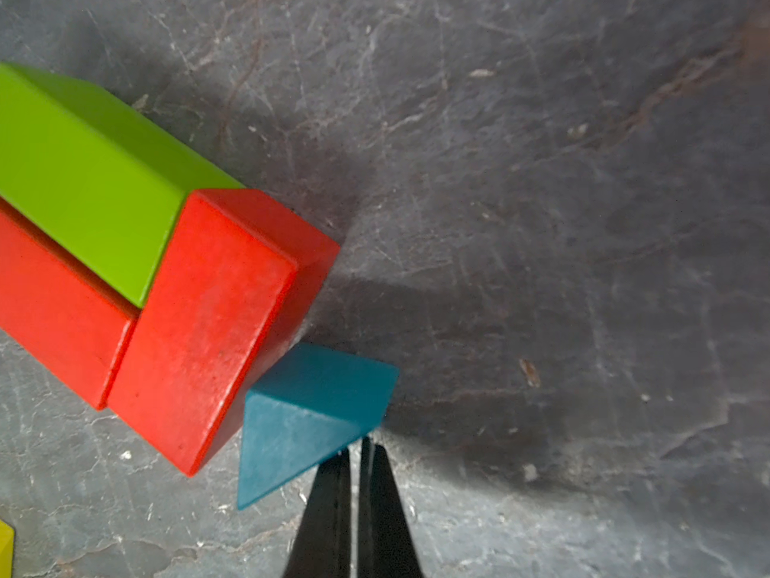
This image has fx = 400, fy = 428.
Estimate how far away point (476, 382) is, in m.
0.103
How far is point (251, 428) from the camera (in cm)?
9.0
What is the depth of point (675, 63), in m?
0.083
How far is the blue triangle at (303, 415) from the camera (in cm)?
9.1
